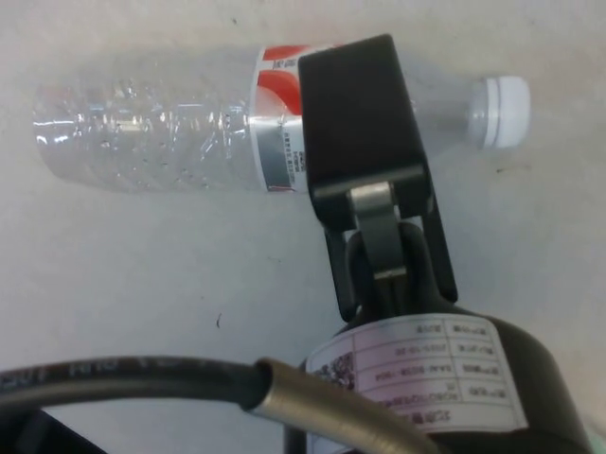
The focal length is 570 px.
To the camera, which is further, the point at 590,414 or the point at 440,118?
the point at 590,414

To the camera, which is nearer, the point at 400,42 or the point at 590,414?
the point at 400,42

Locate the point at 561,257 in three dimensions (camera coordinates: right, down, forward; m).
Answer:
(0.159, 0.013, 0.360)

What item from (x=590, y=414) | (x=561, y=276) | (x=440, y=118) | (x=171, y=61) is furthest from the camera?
(x=590, y=414)

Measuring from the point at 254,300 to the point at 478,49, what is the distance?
22.5cm

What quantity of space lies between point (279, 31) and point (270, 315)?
0.686 ft

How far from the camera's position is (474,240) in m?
0.360

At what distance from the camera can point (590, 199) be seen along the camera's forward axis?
33.2 cm

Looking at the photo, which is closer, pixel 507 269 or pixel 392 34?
pixel 392 34

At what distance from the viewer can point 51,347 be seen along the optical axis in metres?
0.477

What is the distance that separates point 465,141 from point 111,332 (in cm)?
30.6

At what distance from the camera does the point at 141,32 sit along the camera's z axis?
0.299 m

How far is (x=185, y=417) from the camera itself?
20.53 inches

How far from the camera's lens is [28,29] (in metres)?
0.304

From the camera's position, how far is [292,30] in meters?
0.289

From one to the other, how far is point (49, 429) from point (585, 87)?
533mm

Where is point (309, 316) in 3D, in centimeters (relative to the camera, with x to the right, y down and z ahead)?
(0.3, 5.8, 41.9)

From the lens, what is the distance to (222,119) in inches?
10.23

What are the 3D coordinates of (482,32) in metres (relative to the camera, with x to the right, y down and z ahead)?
(0.086, -0.099, 0.281)

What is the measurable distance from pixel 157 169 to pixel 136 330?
0.213 metres

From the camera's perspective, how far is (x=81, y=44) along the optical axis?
30.6 cm

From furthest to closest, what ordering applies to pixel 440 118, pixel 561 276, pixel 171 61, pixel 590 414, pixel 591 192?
pixel 590 414 → pixel 561 276 → pixel 591 192 → pixel 171 61 → pixel 440 118

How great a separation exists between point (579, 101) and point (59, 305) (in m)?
0.378
